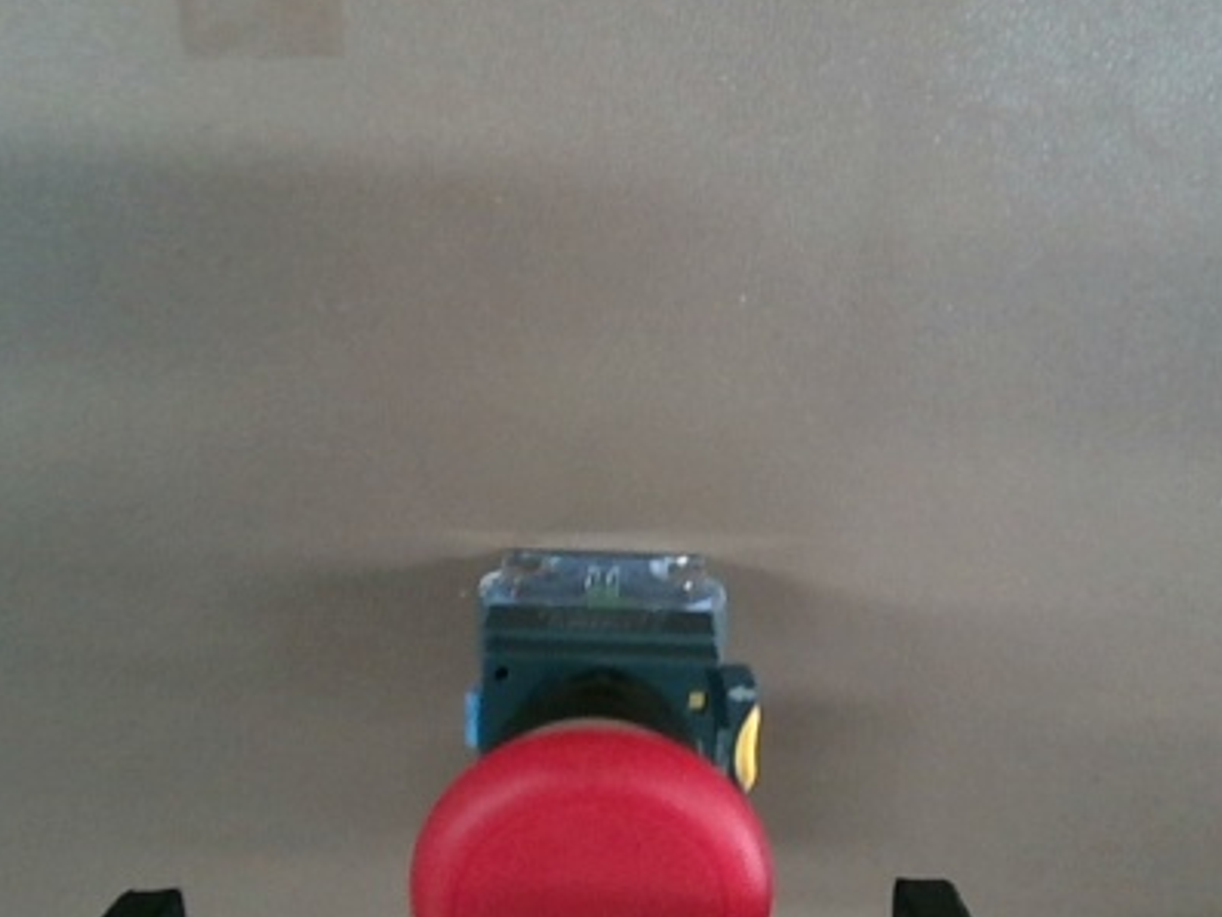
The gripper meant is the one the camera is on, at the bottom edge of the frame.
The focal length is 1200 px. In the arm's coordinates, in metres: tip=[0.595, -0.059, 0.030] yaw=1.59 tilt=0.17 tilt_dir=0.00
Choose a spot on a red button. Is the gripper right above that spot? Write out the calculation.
Red button: pixel (589, 887)
Spot straight below the gripper: (561, 766)
Offset right in the picture ≈ 0.009 m
Offset up in the picture ≈ 0.028 m (measured in the arm's xy plane; from this camera angle, the point appears below the landing spot)
Picture right, in the arm's axes = (cos(yaw), sin(yaw)) = (cos(1.59), sin(1.59)) = (-0.019, 1.000)
Picture up, in the arm's axes = (-sin(yaw), cos(yaw)) = (-1.000, -0.019)
Move = offset right * picture right + offset up * picture up = 0.009 * (-0.019, 1.000) + 0.028 * (-1.000, -0.019) = (-0.028, 0.008) m
New position = tip + move = (0.595, -0.059) + (-0.028, 0.008) = (0.567, -0.051) m
Length of the move = sqrt((-0.028)^2 + 0.008^2) = 0.029 m
Lined up (within 0.02 m)? 0.029 >= 0.02, so no
